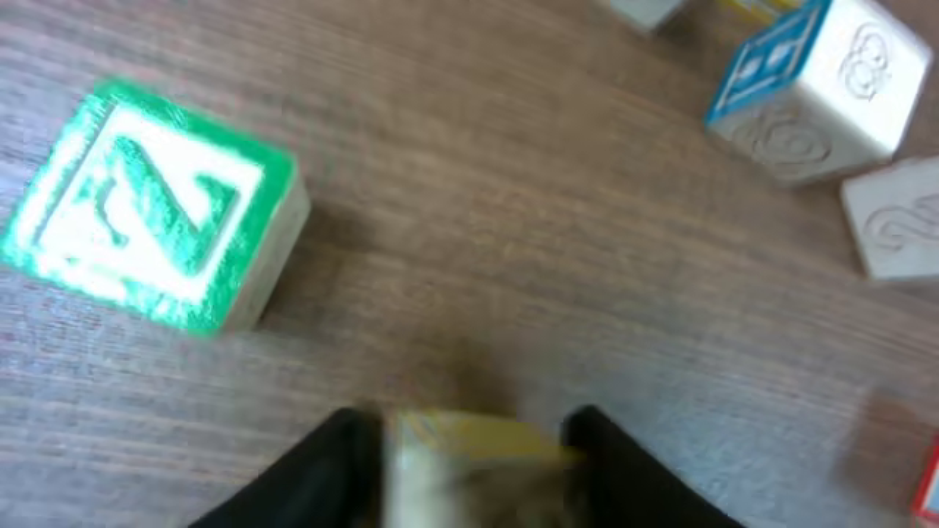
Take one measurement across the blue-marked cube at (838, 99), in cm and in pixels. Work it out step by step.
Physical span ≈ 4.5 cm
Edges: (750, 37), (901, 143)
Span in the image = √((901 − 750)² + (143 − 37)²) = 184 px
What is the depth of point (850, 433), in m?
0.14
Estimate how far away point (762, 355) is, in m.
0.13
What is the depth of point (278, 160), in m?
0.07
